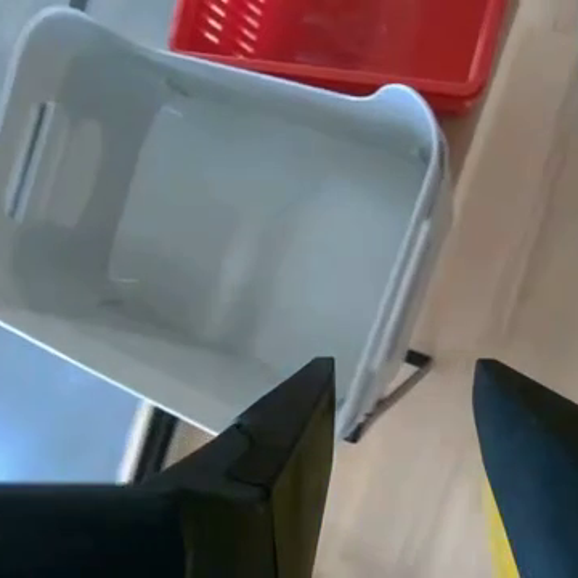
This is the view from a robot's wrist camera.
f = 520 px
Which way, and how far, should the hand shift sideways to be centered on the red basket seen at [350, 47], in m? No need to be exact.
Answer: left: 0.02 m
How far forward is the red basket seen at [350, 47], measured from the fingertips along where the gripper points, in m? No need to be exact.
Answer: 0.23 m
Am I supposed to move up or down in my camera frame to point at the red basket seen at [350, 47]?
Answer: up
